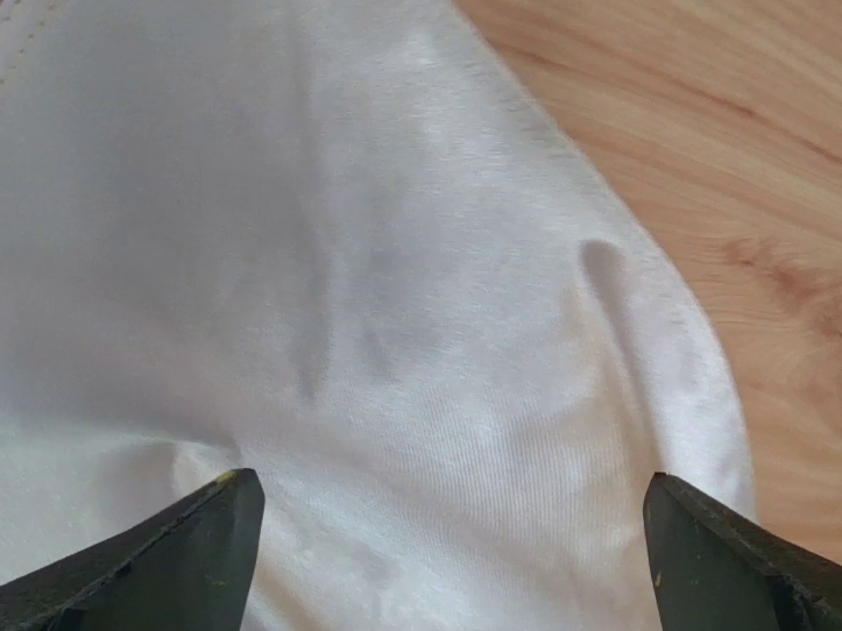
Relative to the gripper, is the fabric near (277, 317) on the left? Answer: Yes
how far do I still have to push forward to be even with the fabric Answer: 4.1 centimeters
